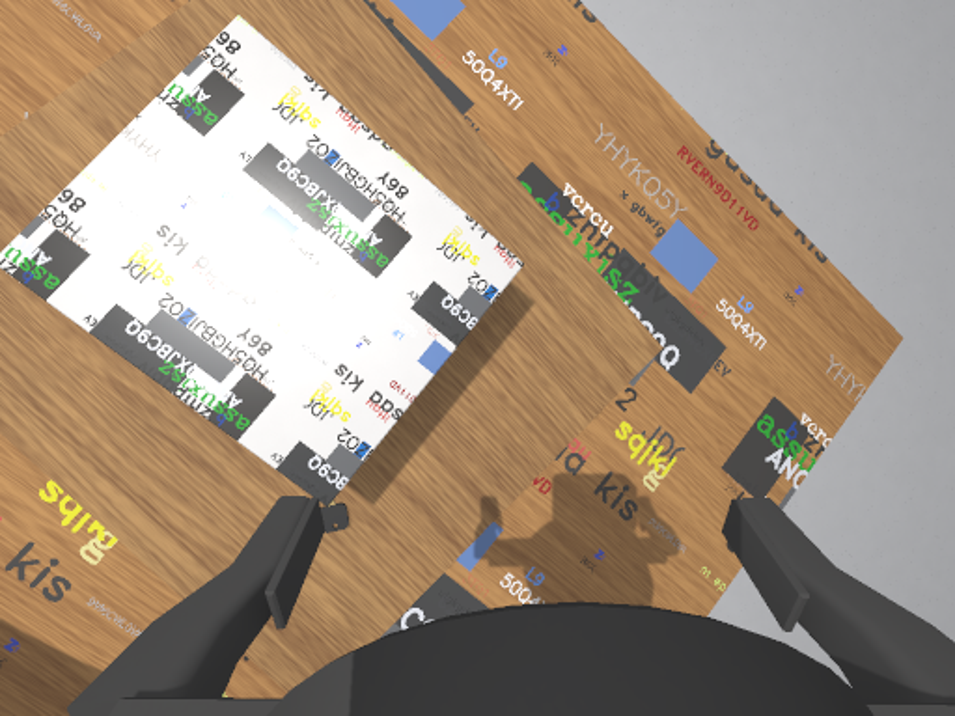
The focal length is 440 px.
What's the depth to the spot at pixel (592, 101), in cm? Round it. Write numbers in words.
thirty-eight centimetres

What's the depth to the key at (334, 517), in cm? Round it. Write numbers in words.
thirty-three centimetres

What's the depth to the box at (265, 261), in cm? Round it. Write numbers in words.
twenty-seven centimetres

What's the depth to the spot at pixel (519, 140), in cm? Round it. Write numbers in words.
thirty-seven centimetres

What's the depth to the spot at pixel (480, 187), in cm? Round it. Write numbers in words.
thirty-six centimetres

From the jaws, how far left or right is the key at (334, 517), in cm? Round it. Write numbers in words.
twelve centimetres left

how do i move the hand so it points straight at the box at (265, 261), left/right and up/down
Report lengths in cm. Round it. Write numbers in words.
fourteen centimetres left and two centimetres up

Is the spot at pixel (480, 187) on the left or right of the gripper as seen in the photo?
left

